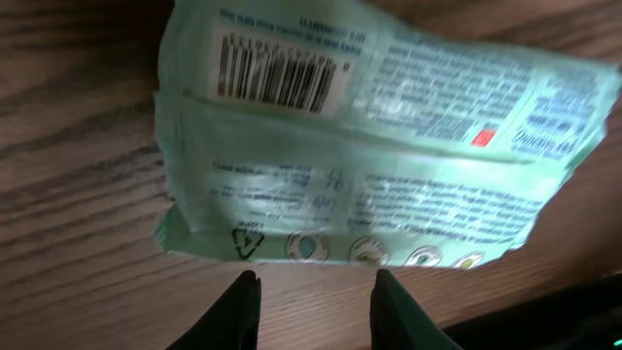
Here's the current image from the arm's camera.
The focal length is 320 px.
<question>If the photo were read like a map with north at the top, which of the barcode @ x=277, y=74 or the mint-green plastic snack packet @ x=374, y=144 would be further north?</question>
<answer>the barcode</answer>
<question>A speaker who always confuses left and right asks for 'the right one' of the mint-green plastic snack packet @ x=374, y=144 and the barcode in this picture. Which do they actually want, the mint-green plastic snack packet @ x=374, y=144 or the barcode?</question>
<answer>the barcode</answer>
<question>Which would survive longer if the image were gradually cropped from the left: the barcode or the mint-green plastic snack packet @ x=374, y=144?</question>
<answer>the mint-green plastic snack packet</answer>
